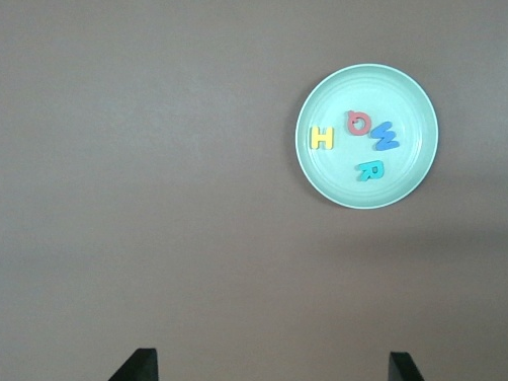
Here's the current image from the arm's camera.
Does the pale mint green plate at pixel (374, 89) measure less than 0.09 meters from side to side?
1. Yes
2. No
2
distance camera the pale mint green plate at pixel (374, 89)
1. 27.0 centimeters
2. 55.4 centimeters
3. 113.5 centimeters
2
